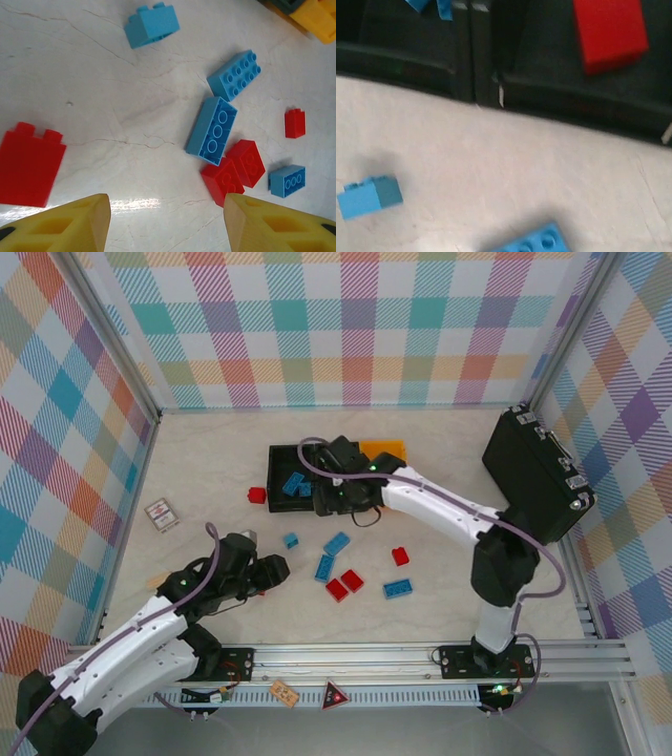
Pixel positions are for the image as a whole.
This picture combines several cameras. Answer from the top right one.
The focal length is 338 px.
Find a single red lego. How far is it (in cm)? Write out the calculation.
Pixel: (609, 21)
Opposite edges: (577, 29), (643, 15)
Size in pixels = √((643 − 577)² + (29 − 15)²) = 67 px
Physical size ≈ 3.4 cm
Depth = focal length × physical size ÷ size in pixels = 338 × 3.4 ÷ 67 = 17.2 cm
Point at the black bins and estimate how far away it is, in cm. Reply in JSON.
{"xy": [400, 56], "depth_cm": 20.0}
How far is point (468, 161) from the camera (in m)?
0.24
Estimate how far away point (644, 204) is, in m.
0.21
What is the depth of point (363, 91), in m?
0.26
